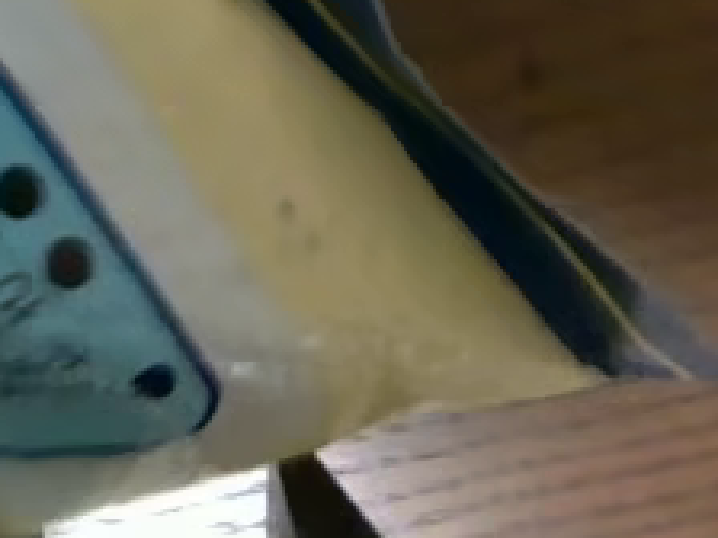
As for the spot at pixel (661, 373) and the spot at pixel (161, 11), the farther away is the spot at pixel (661, 373).
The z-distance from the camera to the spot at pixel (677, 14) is 4.0 in.
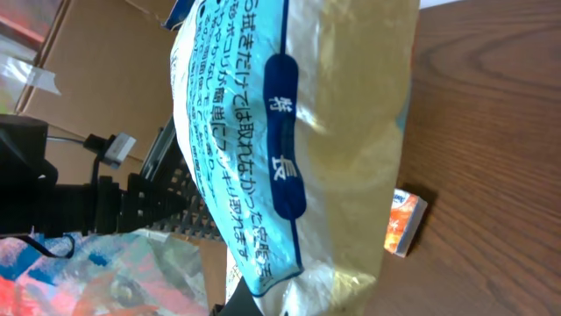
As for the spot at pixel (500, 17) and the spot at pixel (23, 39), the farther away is the spot at pixel (23, 39).
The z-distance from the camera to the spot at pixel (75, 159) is 31.4 in.
